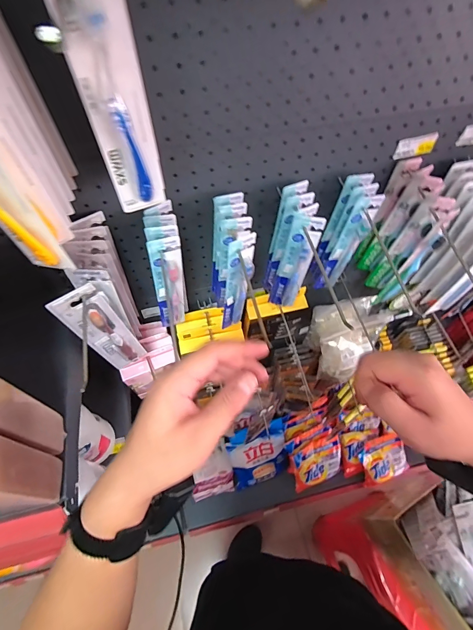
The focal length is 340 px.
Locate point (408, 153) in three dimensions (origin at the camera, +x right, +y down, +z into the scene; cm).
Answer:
(26.2, -24.6, 51.8)

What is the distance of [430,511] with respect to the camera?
0.742 meters

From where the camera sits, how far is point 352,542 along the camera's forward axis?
4.588ft

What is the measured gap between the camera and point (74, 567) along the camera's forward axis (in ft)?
0.985

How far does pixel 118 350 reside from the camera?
0.556 metres

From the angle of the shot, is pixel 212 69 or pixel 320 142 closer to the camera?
pixel 212 69

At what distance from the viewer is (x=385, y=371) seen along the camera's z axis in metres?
0.292

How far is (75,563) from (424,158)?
0.678 metres

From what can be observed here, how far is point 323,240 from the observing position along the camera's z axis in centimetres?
60.3

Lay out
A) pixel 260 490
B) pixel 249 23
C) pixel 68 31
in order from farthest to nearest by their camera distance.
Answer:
pixel 260 490 > pixel 249 23 > pixel 68 31

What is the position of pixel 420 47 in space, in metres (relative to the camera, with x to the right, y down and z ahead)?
(0.217, -0.316, 0.401)

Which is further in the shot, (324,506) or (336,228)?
(324,506)

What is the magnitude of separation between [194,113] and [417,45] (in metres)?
0.273

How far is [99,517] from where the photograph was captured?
0.914ft

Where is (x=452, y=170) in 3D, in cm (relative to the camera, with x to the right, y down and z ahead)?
(35.0, -23.5, 55.1)

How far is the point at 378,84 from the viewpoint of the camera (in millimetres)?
421

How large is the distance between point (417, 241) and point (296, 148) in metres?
0.247

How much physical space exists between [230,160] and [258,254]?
0.650 ft

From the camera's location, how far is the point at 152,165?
350 mm

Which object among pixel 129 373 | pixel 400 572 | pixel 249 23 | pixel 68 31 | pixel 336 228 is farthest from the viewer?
pixel 400 572

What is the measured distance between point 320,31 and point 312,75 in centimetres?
4.1

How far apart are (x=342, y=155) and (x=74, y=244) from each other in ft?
1.291

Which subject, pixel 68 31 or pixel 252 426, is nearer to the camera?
pixel 68 31
